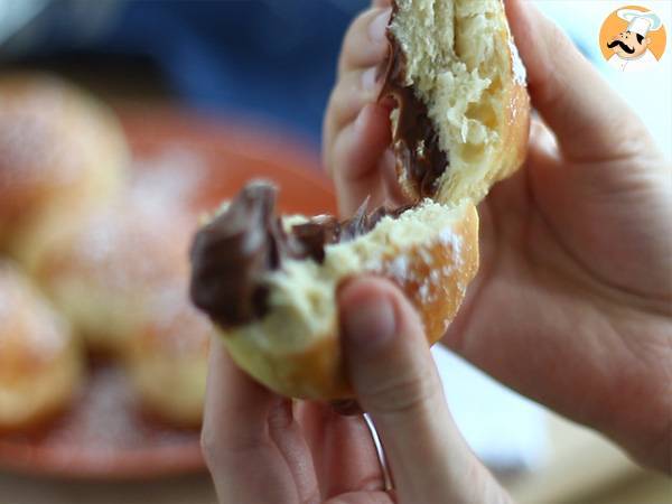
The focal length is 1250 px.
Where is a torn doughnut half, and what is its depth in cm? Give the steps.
Position in the image: (307, 277)
Edges: (197, 306), (477, 248)
Span in pixels = √((477 − 197)² + (306 − 248)²) = 286 px
Physical span ≈ 6.8 cm
Distance from the camera = focal length × physical span / span in pixels = 1250 × 6.8 / 286 = 29.7 cm
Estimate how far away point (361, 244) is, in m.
0.311
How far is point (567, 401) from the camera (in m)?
0.424
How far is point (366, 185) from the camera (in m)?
0.447
